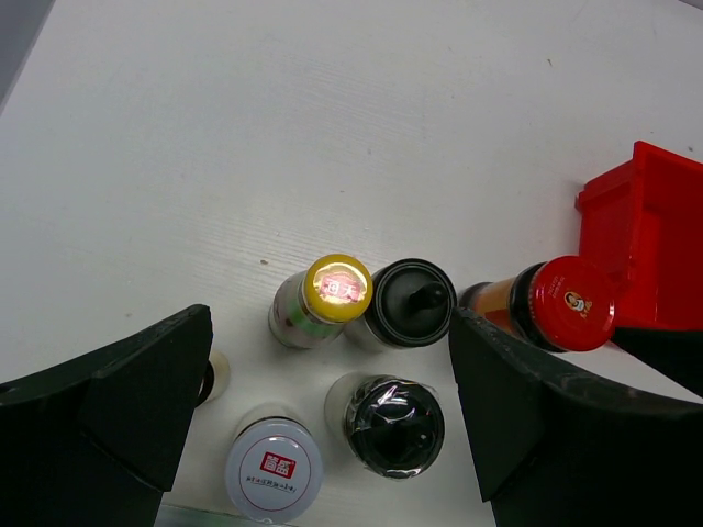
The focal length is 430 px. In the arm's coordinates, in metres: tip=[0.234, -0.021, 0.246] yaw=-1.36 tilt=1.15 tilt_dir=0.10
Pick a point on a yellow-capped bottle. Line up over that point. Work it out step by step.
Yellow-capped bottle: pixel (327, 295)
Going straight down, the gripper lands at: (274, 352)
Gap right in the image ≈ 0.008 m
Gap up in the image ≈ 0.016 m
Image right, in the arm's axes = (cos(yaw), sin(yaw)) = (cos(-1.36), sin(-1.36)) = (0.209, -0.978)
Image up, in the arm's axes = (-sin(yaw), cos(yaw)) = (0.978, 0.209)
Move = gap right * image right + gap up * image up = 0.008 * (0.209, -0.978) + 0.016 * (0.978, 0.209) = (0.017, -0.004) m
Goal = tip + move = (0.234, -0.021) + (0.017, -0.004) = (0.251, -0.025) m
Length of the move = sqrt(0.017^2 + (-0.004)^2) = 0.017 m
Already lined up (within 0.02 m)? 0.017 < 0.02, so yes
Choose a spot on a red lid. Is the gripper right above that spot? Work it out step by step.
Red lid: pixel (572, 295)
Going straight down, the gripper lands at: (274, 352)
Gap right in the image ≈ 0.186 m
Gap up in the image ≈ 0.033 m
Image right, in the arm's axes = (cos(yaw), sin(yaw)) = (cos(-1.36), sin(-1.36)) = (0.209, -0.978)
Image up, in the arm's axes = (-sin(yaw), cos(yaw)) = (0.978, 0.209)
Move = gap right * image right + gap up * image up = 0.186 * (0.209, -0.978) + 0.033 * (0.978, 0.209) = (0.071, -0.175) m
Goal = tip + move = (0.234, -0.021) + (0.071, -0.175) = (0.305, -0.196) m
Length of the move = sqrt(0.071^2 + (-0.175)^2) = 0.189 m
Lined up (within 0.02 m)? 0.189 >= 0.02, so no
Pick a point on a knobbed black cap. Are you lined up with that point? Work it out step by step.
Knobbed black cap: pixel (409, 313)
Going straight down, the gripper lands at: (274, 352)
Gap right in the image ≈ 0.078 m
Gap up in the image ≈ 0.021 m
Image right, in the arm's axes = (cos(yaw), sin(yaw)) = (cos(-1.36), sin(-1.36)) = (0.209, -0.978)
Image up, in the arm's axes = (-sin(yaw), cos(yaw)) = (0.978, 0.209)
Move = gap right * image right + gap up * image up = 0.078 * (0.209, -0.978) + 0.021 * (0.978, 0.209) = (0.037, -0.072) m
Goal = tip + move = (0.234, -0.021) + (0.037, -0.072) = (0.271, -0.093) m
Length of the move = sqrt(0.037^2 + (-0.072)^2) = 0.081 m
Lined up (within 0.02 m)? 0.081 >= 0.02, so no
